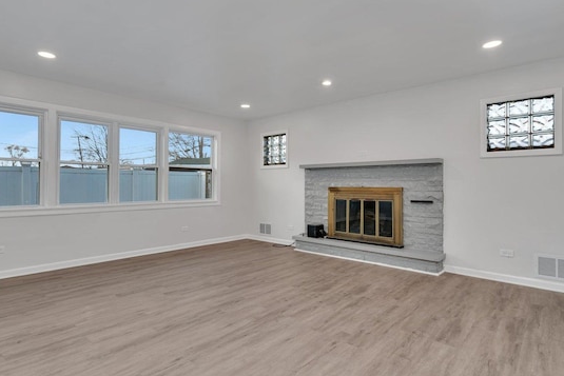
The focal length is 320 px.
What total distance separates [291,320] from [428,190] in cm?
309

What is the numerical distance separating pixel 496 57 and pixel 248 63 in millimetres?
2967

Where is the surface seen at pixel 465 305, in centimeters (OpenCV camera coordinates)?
(190, 122, 341)

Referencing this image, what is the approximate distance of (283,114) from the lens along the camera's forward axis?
673 centimetres

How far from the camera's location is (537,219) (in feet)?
13.3

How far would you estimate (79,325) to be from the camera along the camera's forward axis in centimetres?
277

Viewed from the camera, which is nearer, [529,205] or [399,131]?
[529,205]

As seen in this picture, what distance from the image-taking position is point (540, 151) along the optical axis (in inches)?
159

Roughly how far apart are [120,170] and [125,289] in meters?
2.38

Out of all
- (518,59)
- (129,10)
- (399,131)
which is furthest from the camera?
(399,131)

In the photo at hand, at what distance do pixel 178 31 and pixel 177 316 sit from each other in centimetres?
278

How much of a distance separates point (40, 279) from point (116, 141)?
7.72 ft

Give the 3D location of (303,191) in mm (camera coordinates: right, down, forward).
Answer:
(417, 60, 6453)

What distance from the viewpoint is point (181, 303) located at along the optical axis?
3.34 meters

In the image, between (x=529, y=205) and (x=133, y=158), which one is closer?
(x=529, y=205)

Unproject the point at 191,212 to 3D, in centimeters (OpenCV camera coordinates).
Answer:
(-182, 48, 627)

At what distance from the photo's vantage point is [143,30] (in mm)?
3029

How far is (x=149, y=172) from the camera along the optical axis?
575 centimetres

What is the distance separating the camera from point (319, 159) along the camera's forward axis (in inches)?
243

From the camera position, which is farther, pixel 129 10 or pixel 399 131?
pixel 399 131

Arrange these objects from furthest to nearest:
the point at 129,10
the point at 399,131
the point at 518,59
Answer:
the point at 399,131, the point at 518,59, the point at 129,10

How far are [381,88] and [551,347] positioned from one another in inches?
149

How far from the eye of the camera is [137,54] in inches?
141
